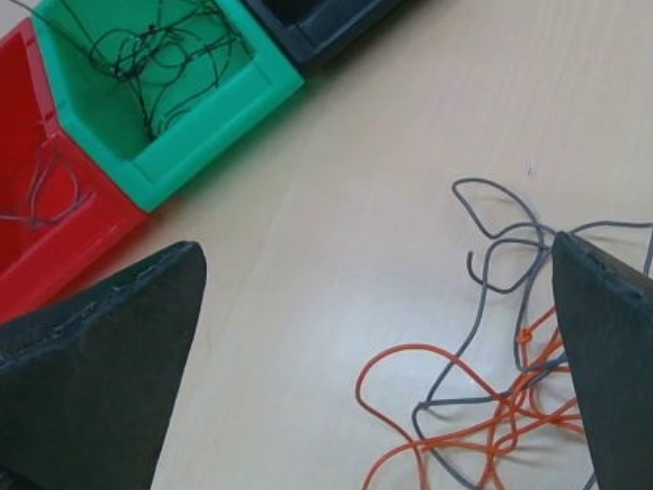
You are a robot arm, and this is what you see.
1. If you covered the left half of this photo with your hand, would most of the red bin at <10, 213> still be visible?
No.
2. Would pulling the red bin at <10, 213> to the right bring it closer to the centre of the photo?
Yes.
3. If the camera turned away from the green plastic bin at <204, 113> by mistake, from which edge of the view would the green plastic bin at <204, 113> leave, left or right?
Left.
